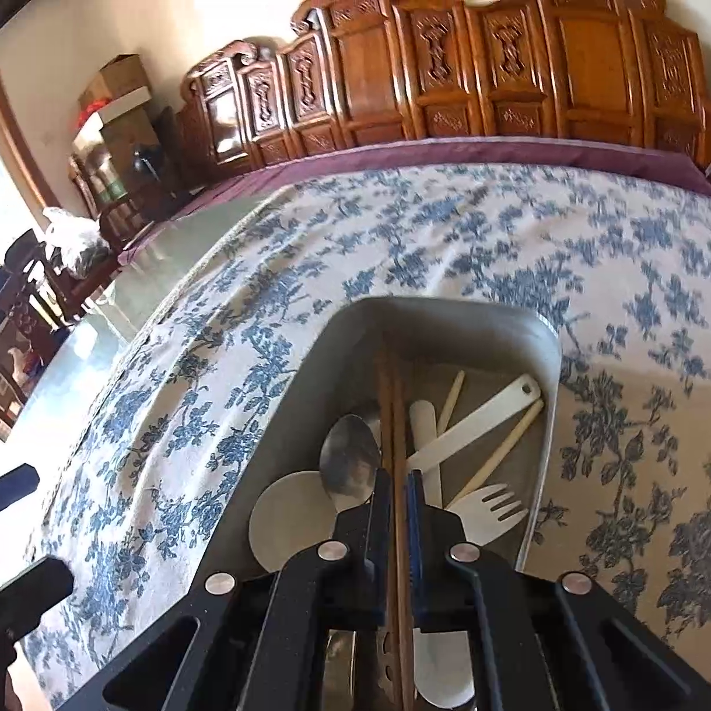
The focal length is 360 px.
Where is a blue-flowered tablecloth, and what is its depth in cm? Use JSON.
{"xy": [692, 349], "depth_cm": 18.7}
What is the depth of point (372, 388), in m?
0.21
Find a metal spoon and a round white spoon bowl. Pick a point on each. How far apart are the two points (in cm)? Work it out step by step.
Metal spoon: pixel (347, 454), depth: about 16.4 cm
Round white spoon bowl: pixel (285, 519), depth: about 15.6 cm
Offset in the image plane: about 4.3 cm
Depth offset = 16.4 - 15.6 = 0.8 cm
Total distance = sqrt(offset in the image plane^2 + depth offset^2) = sqrt(4.3^2 + 0.8^2) = 4.4 cm
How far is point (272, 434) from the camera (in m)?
0.16
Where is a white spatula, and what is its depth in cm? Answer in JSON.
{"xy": [481, 419], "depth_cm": 17.3}
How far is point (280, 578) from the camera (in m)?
0.07
